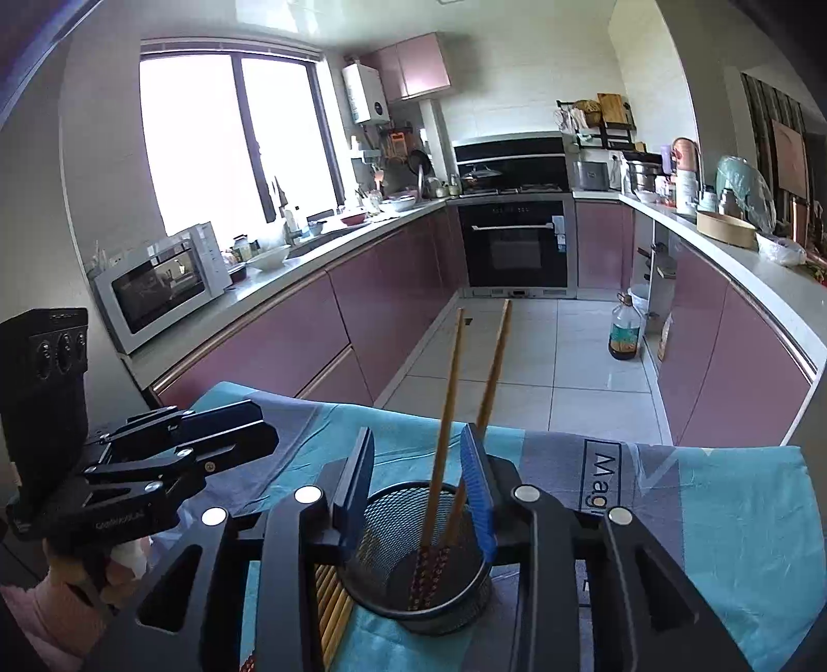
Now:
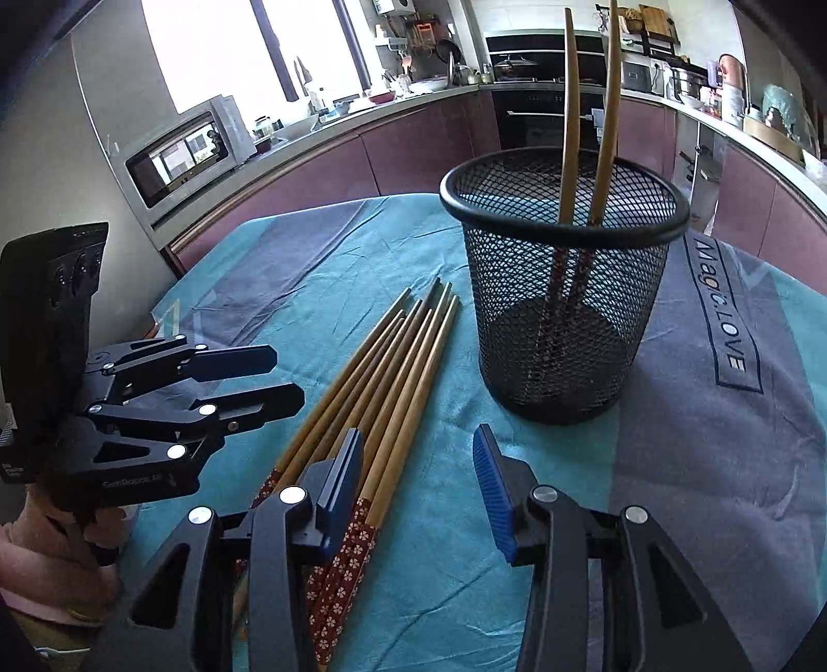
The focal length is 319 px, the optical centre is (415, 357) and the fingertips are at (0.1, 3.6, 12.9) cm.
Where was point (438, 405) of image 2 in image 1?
[357, 617]
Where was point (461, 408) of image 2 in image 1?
[370, 621]
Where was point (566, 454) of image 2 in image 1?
[434, 654]
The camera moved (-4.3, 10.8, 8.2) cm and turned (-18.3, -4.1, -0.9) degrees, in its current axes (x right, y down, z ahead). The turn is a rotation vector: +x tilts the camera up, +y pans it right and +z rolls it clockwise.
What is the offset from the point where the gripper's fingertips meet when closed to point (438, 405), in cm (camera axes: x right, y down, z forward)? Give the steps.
Same point in image 1: (357, 617)
Lens distortion: too large to triangulate
Depth ≈ 15.4 cm
Right of the camera = (x - centre x) * depth / focal length = (438 - 415) * 15.4 / 319 = 1.1 cm
Down from the camera = (y - centre y) * depth / focal length = (405 - 357) * 15.4 / 319 = 2.3 cm
Offset = (right, down, depth) - fingertips = (1.1, 2.3, 15.4) - (0.1, 3.6, 12.9) = (1.0, -1.3, 2.5) cm
Would closing now pinch that exact spot? no
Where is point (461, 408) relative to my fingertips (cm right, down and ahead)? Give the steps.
Same point in image 1: (370, 621)
Lens distortion: too large to triangulate
Depth ≈ 14.9 cm
Right of the camera = (x - centre x) * depth / focal length = (461 - 415) * 14.9 / 319 = 2.1 cm
Down from the camera = (y - centre y) * depth / focal length = (408 - 357) * 14.9 / 319 = 2.4 cm
Offset = (right, down, depth) - fingertips = (2.1, 2.4, 14.9) - (0.1, 3.6, 12.9) = (2.0, -1.2, 2.0) cm
Would closing now pinch that exact spot? no
